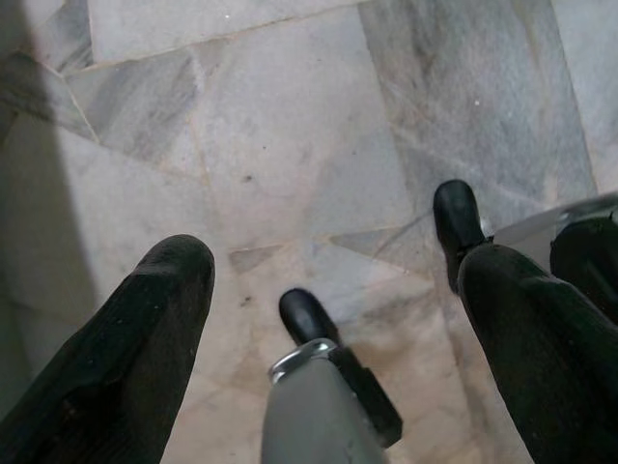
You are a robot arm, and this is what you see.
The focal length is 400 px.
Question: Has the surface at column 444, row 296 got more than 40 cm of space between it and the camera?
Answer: Yes

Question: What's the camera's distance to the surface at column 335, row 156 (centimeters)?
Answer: Around 64.8 cm

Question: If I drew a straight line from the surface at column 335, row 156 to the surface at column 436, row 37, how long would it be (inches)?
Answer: Around 10.1 in

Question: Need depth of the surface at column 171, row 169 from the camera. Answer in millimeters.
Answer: Around 645 mm

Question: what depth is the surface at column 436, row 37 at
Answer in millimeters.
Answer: Around 643 mm

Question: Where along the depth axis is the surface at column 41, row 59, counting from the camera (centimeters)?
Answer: Around 63.3 cm

